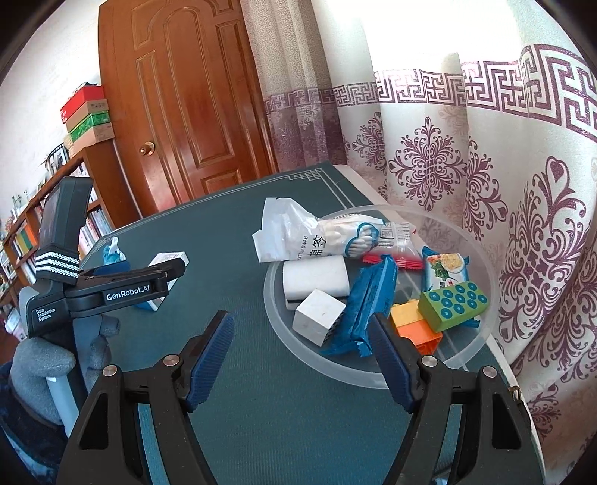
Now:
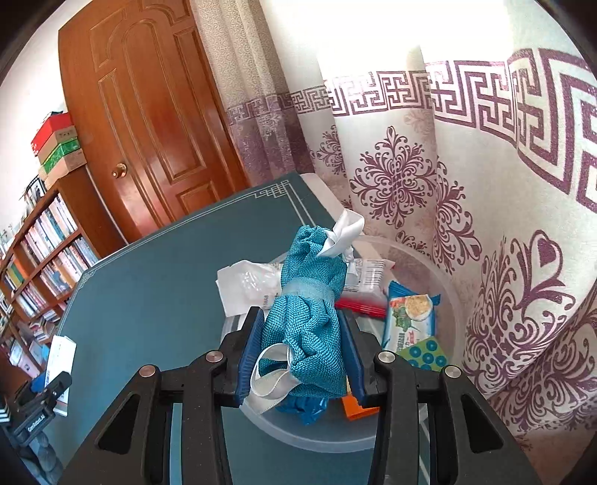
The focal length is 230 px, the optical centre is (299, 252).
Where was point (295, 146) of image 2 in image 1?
[329, 140]
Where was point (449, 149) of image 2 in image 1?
[479, 128]
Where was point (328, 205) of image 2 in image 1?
[362, 189]
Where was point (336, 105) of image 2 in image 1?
[384, 93]
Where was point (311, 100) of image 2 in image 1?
[353, 94]
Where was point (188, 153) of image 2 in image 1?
[218, 140]
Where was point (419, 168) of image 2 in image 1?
[449, 158]
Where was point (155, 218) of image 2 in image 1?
[176, 200]
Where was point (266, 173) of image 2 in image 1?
[300, 161]
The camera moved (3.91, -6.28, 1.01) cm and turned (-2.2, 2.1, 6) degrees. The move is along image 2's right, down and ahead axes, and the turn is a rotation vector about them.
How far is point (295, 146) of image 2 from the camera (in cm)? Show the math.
In image 1: (329, 140)
Lens distortion: too large to triangulate
Depth by eye ≈ 53.0 cm
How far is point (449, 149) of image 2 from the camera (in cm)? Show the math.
In image 1: (479, 128)
Lens distortion: too large to triangulate
Depth by eye ≈ 13.8 cm
